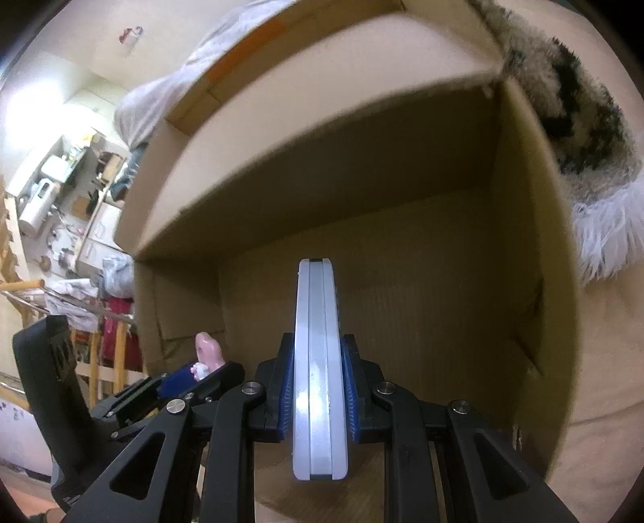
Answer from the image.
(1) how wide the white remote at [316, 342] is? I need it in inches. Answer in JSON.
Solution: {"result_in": 0.8}
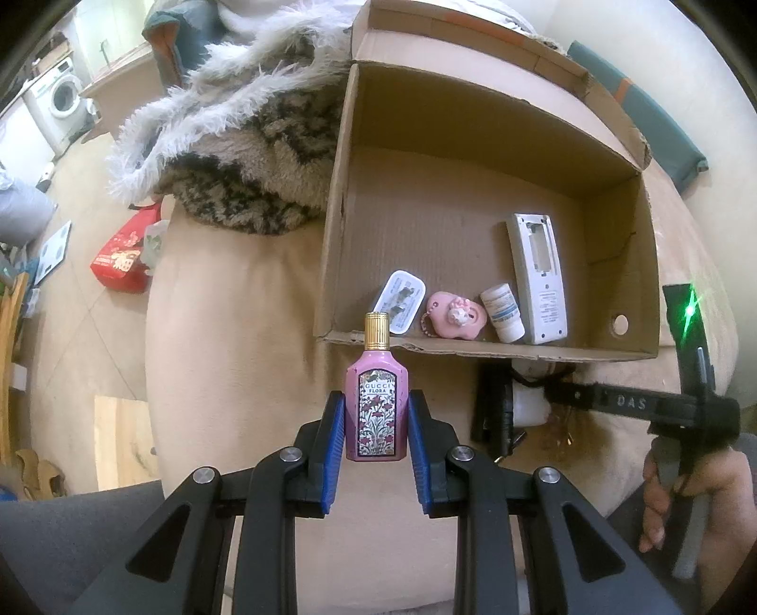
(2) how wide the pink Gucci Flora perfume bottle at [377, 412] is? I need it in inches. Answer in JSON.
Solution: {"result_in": 0.9}
